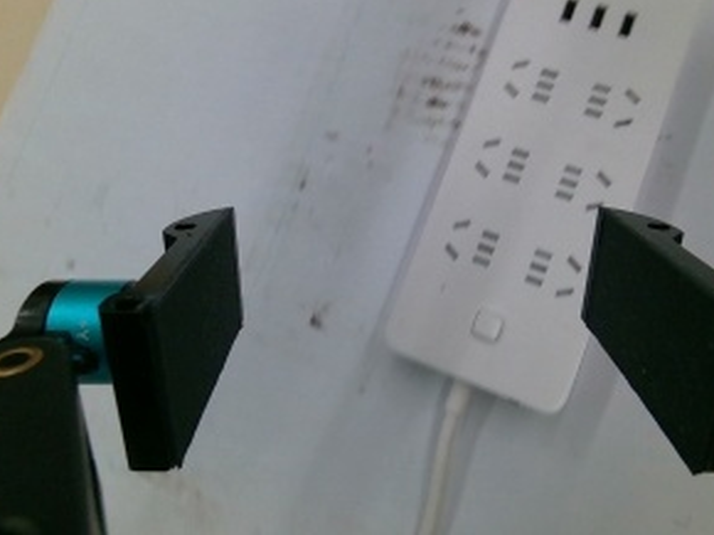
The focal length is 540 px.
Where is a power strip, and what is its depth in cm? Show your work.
Position in the image: (565, 119)
Edges: (460, 143), (632, 203)
Apparent size = sqrt((632 - 460)^2 + (203 - 143)^2) = 182 px
Real size: about 8.3 cm
Depth = focal length * real size / apparent size = 540 * 8.3 / 182 = 24.6 cm
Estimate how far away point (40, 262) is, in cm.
32.0
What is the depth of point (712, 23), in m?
0.28
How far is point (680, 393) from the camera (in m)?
0.08
